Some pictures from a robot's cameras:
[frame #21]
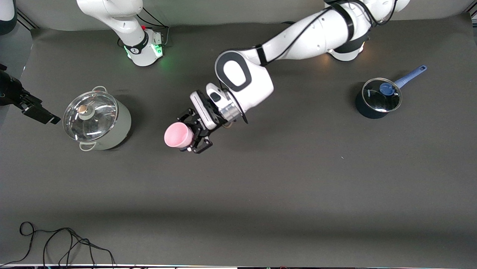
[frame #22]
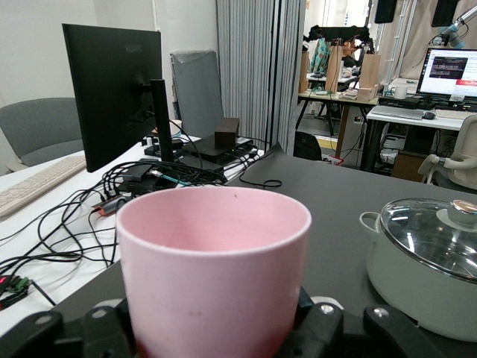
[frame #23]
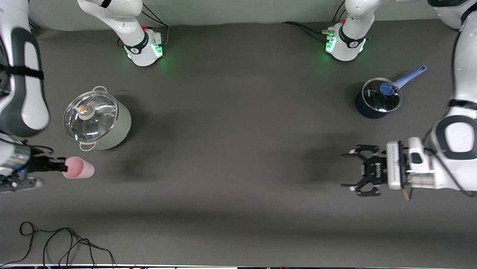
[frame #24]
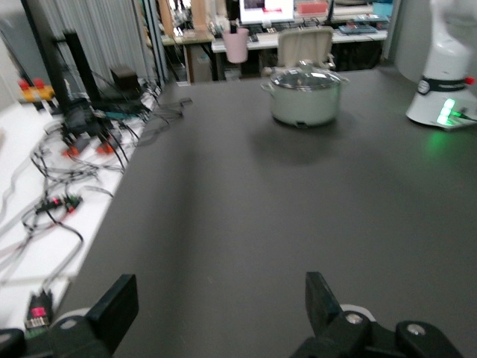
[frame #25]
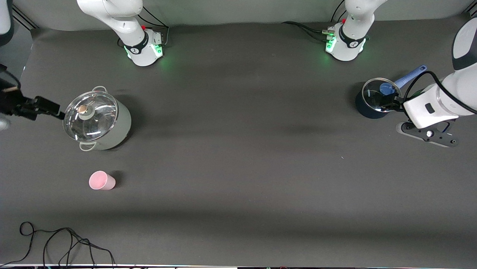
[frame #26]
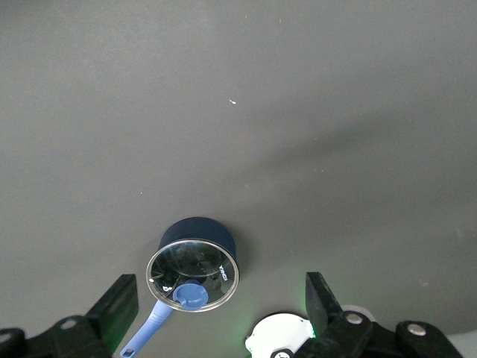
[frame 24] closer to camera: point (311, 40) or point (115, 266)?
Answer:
Point (115, 266).
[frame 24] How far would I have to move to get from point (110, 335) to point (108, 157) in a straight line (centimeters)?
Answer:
87.1 cm.
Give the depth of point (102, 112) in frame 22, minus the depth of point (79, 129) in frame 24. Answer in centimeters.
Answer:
-30.8 cm.
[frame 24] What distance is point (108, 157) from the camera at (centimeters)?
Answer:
90.2 cm.
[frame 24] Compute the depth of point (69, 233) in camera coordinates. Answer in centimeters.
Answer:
63.0 cm.
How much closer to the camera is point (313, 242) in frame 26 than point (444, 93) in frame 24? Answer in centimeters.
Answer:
24.8 cm.
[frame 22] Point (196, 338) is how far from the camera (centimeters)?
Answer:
8.3 cm.
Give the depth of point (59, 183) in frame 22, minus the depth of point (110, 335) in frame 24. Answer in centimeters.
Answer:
82.8 cm.
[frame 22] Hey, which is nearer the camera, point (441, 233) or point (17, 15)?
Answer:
Point (441, 233).
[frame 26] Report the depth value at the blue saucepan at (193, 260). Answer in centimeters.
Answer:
53.6 cm.
